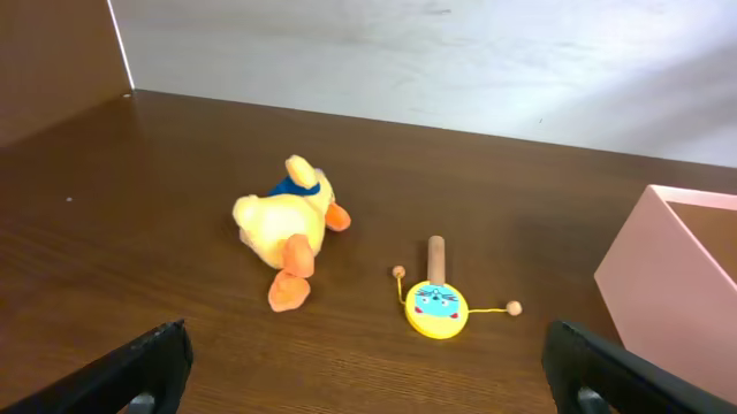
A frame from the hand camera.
TCP lateral offset to the box at column 666, row 274:
0.205 m to the right
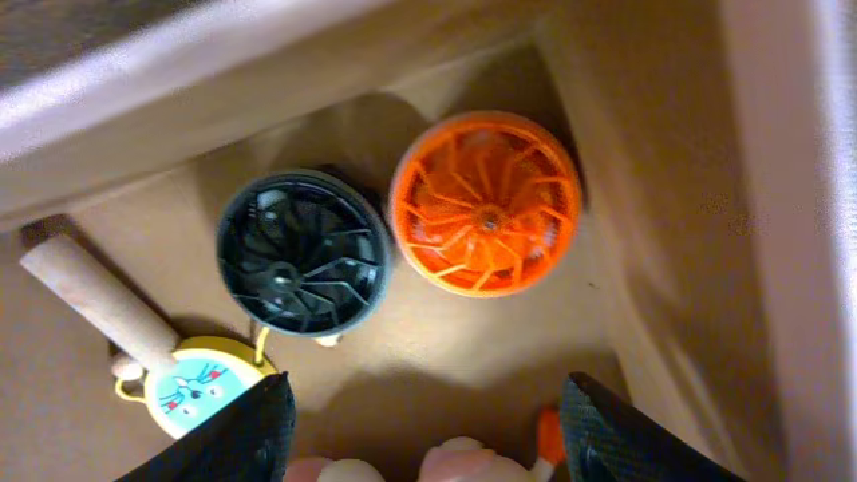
TCP lateral offset to the orange disc at column 486, row 186:
0.017 m to the right
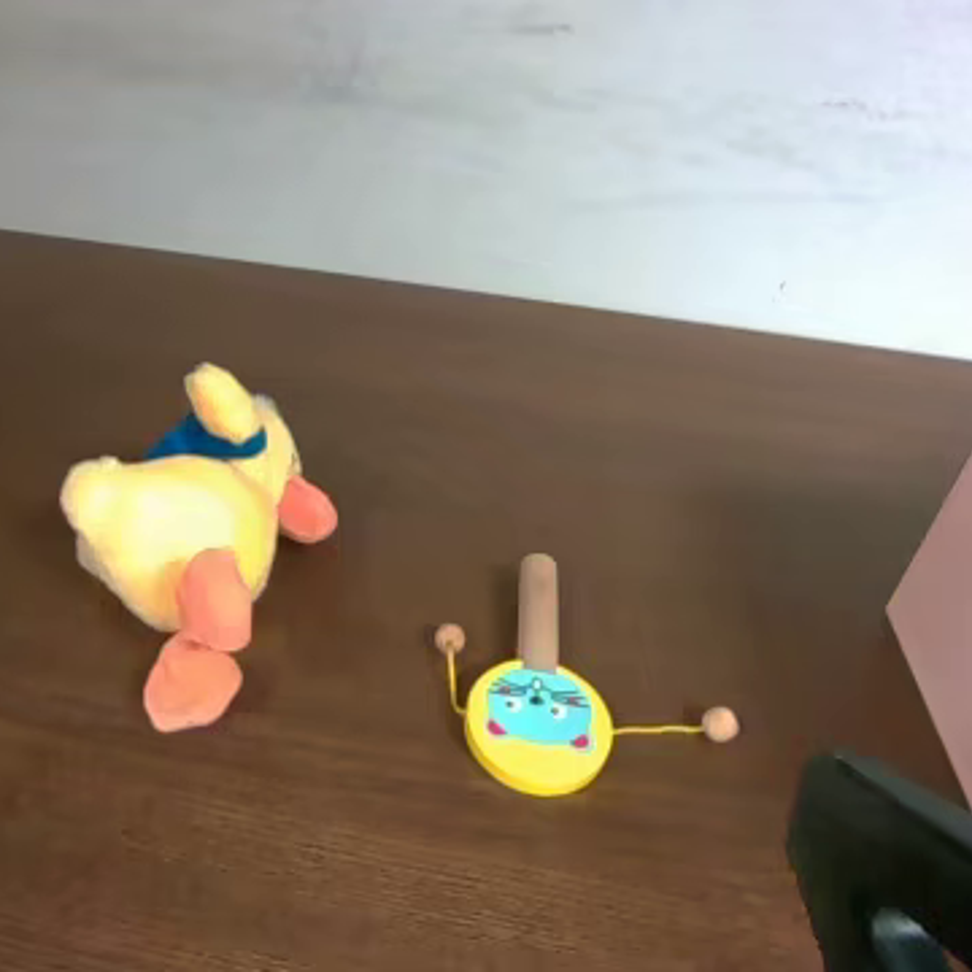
TCP lateral offset to the toy at column 179, row 514:
0.071 m to the left
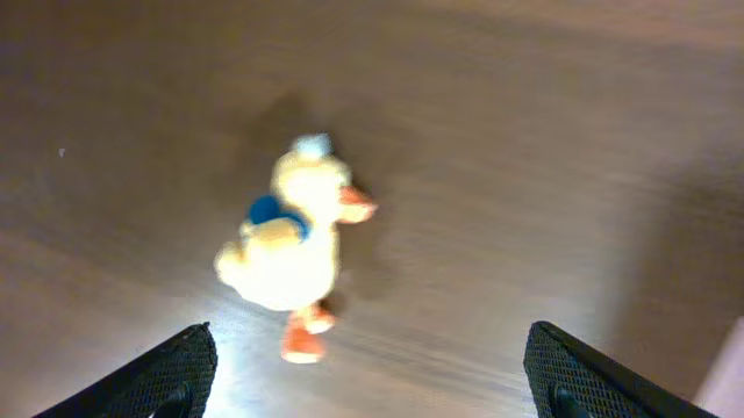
TCP lateral offset to the plush duck at column 277, row 265:
0.057 m to the left
